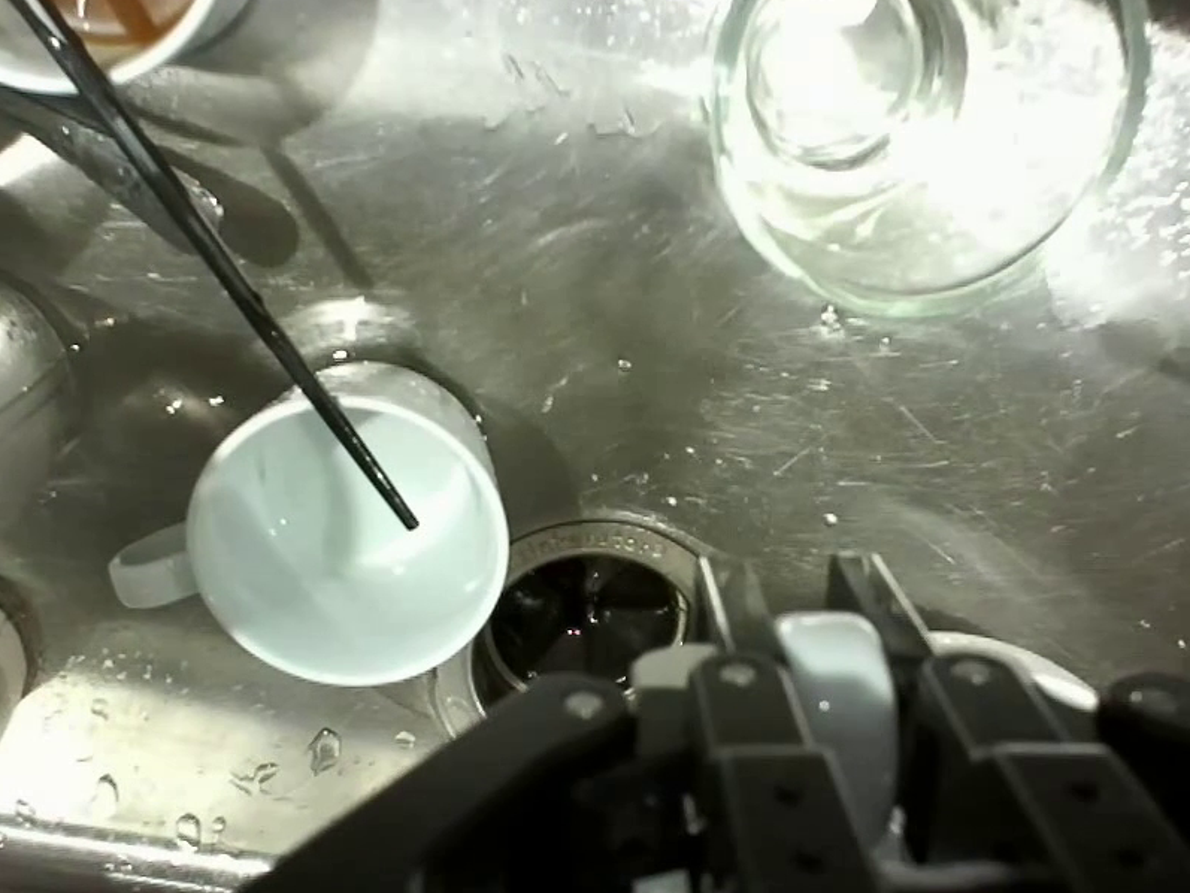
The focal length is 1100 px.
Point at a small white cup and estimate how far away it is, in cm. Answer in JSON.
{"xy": [345, 596], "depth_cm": 31.5}
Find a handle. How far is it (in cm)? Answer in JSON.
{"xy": [153, 574], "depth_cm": 30.8}
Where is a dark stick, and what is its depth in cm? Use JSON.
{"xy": [60, 39], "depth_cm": 24.4}
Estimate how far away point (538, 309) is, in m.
0.351
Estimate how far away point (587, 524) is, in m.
0.385
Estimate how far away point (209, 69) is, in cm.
31.8
